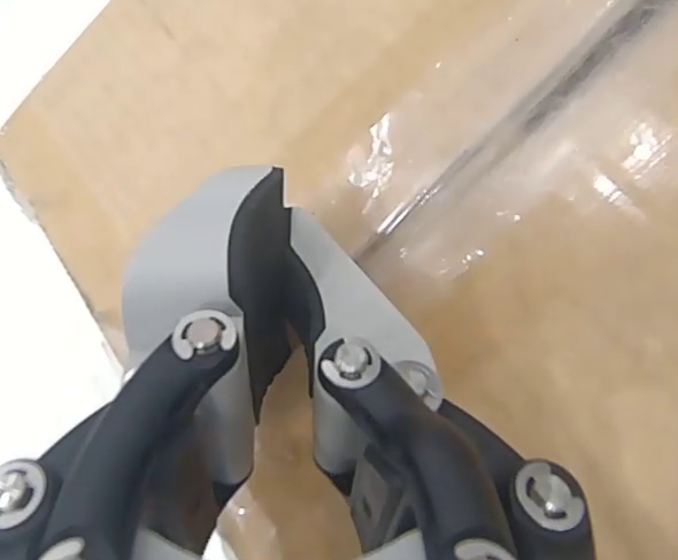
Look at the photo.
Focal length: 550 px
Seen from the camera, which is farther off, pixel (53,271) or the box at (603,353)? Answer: pixel (53,271)
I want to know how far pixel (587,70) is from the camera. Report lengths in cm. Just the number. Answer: 12.2
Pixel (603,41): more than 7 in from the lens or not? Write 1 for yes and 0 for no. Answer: 0
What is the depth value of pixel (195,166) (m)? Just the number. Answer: 0.149
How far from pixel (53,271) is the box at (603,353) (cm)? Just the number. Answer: 35.1
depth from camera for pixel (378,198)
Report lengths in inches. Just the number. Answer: 5.3
